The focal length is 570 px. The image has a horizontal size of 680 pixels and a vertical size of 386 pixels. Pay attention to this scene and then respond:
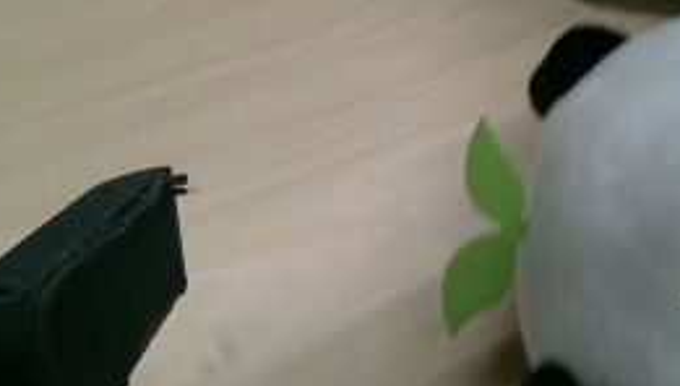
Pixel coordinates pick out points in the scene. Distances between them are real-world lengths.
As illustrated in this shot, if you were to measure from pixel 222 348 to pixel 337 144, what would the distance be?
9.3 centimetres

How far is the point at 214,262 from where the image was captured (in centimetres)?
21.6

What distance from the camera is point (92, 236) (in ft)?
0.24

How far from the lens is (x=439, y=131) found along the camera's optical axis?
239mm

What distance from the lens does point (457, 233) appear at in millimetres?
213

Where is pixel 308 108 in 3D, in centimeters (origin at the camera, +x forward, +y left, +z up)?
(25.3, 1.3, 3.8)

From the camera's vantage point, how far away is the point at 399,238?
0.21 meters

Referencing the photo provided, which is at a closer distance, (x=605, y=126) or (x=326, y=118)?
(x=605, y=126)

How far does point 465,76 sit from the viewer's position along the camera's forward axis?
25.5cm

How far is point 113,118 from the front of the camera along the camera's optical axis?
0.849ft

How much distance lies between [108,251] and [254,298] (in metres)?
0.14

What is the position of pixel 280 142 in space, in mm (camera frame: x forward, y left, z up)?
(244, 25, 22)

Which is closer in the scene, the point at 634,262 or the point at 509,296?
the point at 634,262

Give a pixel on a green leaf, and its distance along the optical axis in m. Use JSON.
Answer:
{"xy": [483, 277], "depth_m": 0.161}

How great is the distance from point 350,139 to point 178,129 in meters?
0.08

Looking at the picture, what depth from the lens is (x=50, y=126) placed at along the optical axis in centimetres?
25.9

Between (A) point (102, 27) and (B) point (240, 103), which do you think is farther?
(A) point (102, 27)

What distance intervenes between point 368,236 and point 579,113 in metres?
0.10
